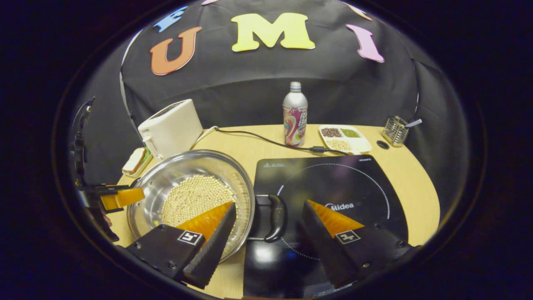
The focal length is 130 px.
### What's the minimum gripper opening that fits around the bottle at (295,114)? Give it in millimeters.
Roughly 62 mm.

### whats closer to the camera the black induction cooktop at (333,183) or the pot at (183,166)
The black induction cooktop is closer.

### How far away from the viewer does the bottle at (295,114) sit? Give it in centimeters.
That's 31.7 cm.

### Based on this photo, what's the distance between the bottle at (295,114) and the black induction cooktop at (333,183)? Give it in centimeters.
Close to 20.4 cm.

